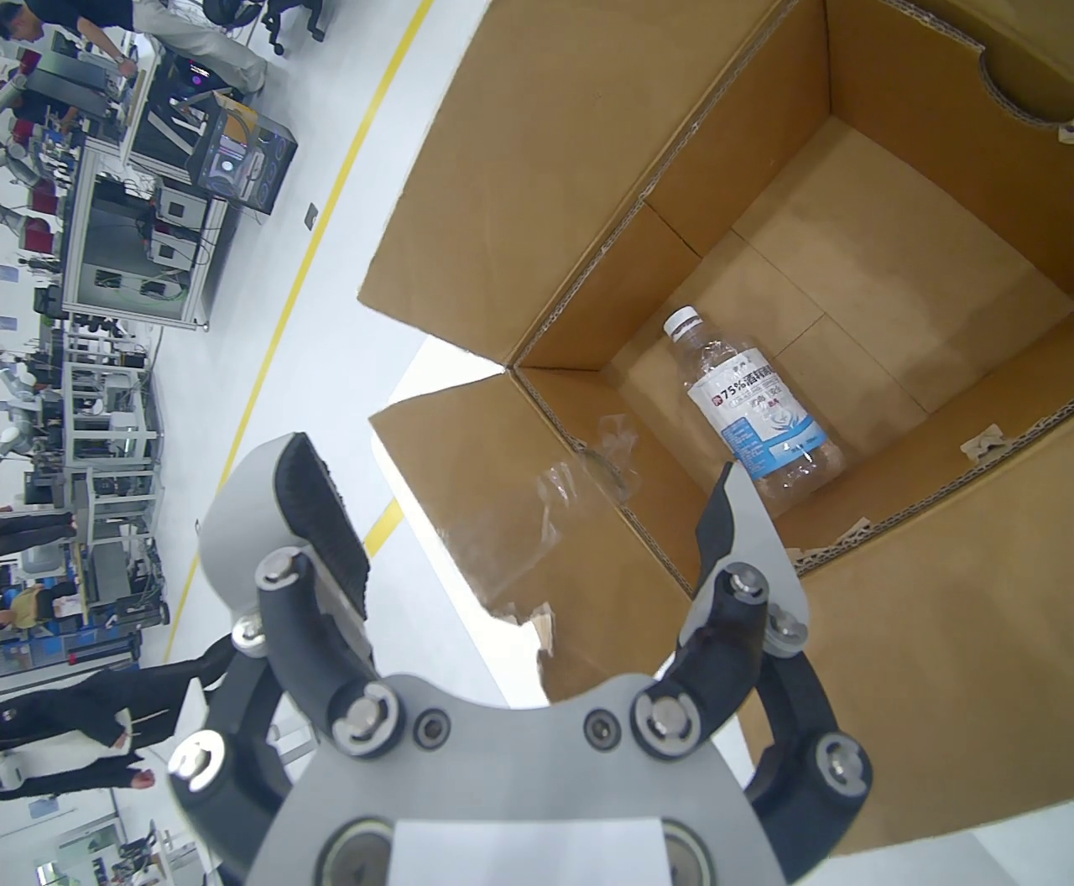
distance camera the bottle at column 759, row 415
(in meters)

~0.31 meters

